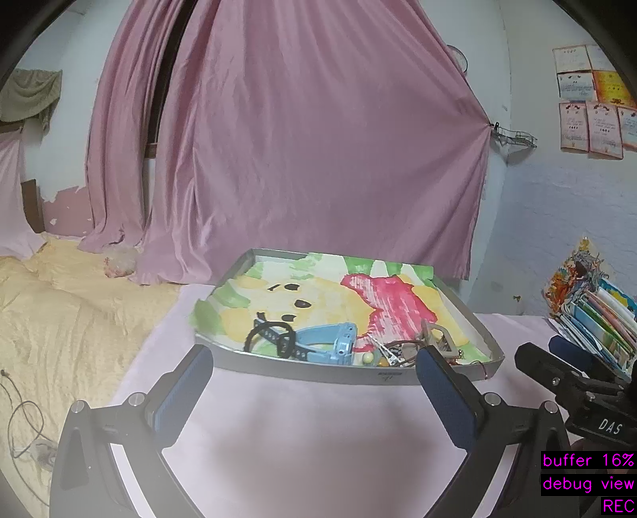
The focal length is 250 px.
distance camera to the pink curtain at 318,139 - 89 cm
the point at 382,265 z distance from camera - 43 cm
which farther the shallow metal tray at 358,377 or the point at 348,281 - the point at 348,281
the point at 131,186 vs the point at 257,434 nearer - the point at 257,434
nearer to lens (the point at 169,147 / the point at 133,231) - the point at 169,147
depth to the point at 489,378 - 23 cm
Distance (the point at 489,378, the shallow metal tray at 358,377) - 19 cm
